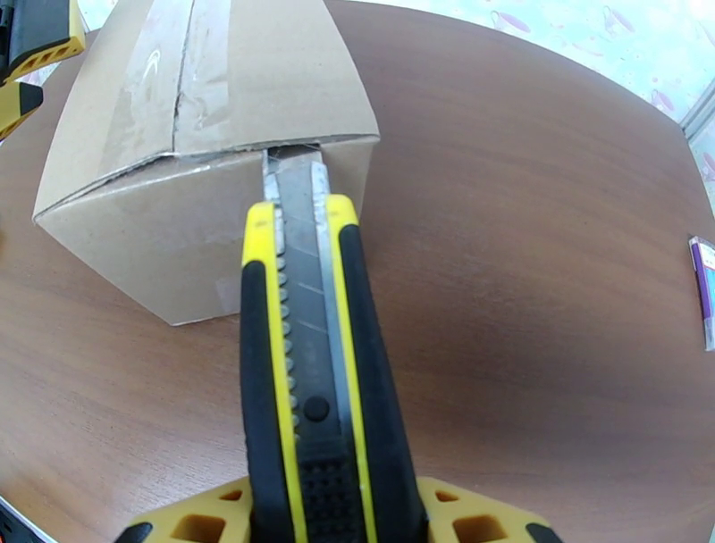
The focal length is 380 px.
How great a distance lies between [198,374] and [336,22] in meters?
0.431

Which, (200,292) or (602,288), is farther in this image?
(602,288)

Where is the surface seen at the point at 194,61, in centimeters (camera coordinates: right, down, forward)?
(-5.7, -9.1, 11.1)

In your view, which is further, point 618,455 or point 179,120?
point 618,455

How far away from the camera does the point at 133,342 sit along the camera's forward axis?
251 millimetres

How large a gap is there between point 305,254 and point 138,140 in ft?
0.242

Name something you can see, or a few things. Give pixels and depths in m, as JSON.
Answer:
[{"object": "box", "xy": [179, 205], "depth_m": 0.117}, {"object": "knife", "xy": [304, 357], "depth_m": 0.075}, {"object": "tape", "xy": [170, 71], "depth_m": 0.110}, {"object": "brown table", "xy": [536, 313], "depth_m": 0.262}]

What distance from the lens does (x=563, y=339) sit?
256mm

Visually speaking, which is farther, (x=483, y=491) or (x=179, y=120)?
(x=483, y=491)

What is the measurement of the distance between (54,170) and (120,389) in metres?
0.188

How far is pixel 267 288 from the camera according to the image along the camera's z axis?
0.081 metres

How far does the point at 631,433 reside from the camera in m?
0.231

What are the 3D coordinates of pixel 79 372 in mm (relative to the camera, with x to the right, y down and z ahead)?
(-217, 60, 242)

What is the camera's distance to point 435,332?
257 millimetres

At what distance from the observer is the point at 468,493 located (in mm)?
76

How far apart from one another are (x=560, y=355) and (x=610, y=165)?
0.241 metres

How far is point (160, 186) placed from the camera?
10.4 cm

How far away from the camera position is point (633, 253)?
0.282 metres
